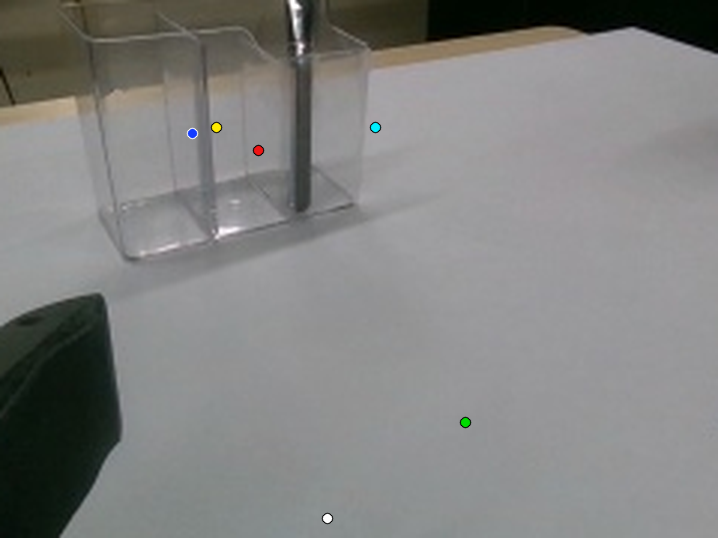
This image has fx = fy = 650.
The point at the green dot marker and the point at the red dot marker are 6.1 inches apart.
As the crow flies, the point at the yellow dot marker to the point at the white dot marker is 6.7 inches.
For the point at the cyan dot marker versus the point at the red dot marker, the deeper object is the point at the cyan dot marker.
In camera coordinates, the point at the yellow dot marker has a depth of 11.1 inches.
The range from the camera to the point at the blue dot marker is 11.0 inches.
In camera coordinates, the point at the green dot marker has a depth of 9.1 inches.
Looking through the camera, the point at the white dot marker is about 7.7 inches away.
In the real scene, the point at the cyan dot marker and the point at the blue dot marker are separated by 7.6 inches, point to point.
